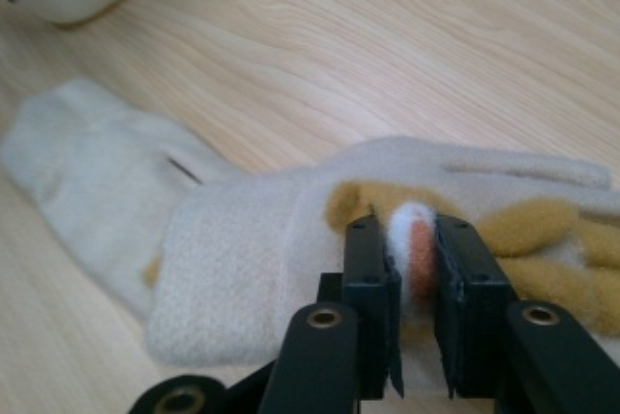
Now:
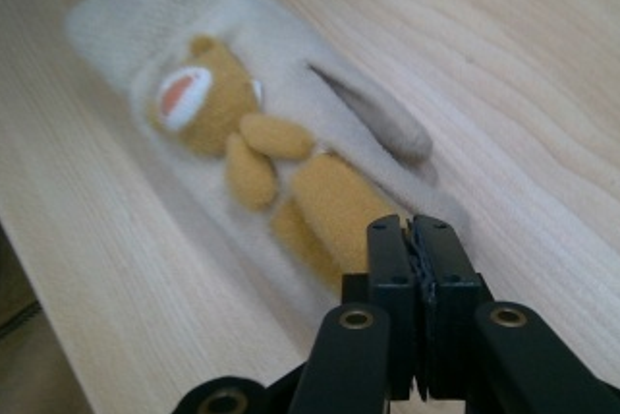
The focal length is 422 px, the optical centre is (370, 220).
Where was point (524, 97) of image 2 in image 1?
[350, 127]
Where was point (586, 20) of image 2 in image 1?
[400, 57]
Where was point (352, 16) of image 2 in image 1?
[208, 83]
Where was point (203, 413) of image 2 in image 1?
on the gripper
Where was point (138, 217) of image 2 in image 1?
[27, 278]
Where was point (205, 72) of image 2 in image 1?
moved
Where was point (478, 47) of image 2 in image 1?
[311, 92]
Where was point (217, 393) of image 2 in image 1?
on the gripper
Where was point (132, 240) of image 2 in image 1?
[21, 298]
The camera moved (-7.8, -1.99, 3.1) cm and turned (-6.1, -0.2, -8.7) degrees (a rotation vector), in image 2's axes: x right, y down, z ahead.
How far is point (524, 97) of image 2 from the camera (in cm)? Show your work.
Same point in image 1: (350, 127)
Lens distortion: small
Without the rotation = (350, 127) rotated by (6.1, 0.2, 8.7) degrees = (369, 77)
Disparity in x = 369 - 524 = -155 px
Pixels from centre = 369 - 370 = -1 px
Depth = (focal length * move right - pixels from centre * move ahead) / disparity = (422 * (-7.8) - (-1) * 3.1) / (-155) = (-3291.6 - (-3.1)) / (-155) = -3288.5 / (-155) = 21.2 cm
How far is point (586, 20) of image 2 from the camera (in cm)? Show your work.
Same point in image 1: (400, 57)
Lens distortion: small
Without the rotation = (400, 57) rotated by (6.1, 0.2, 8.7) degrees = (432, 10)
Disparity in x = 432 - 586 = -154 px
Pixels from centre = 432 - 370 = 62 px
Depth = (focal length * move right - pixels from centre * move ahead) / disparity = (422 * (-7.8) - 62 * 3.1) / (-154) = (-3291.6 - 192.2) / (-154) = -3483.8 / (-154) = 22.6 cm
